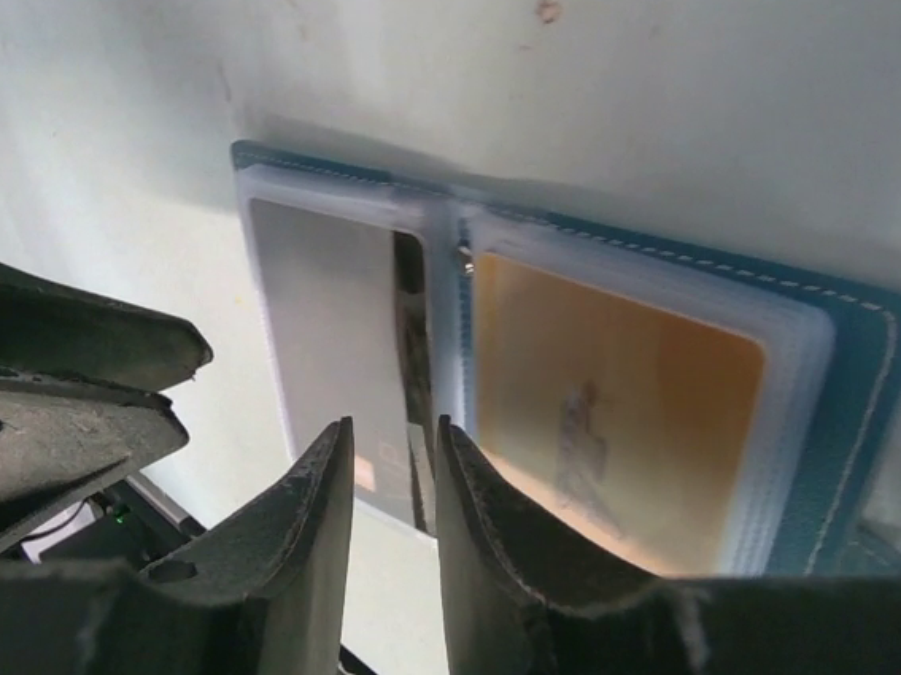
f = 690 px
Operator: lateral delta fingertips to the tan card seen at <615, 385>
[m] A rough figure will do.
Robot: Best guess: 0.04 meters right.
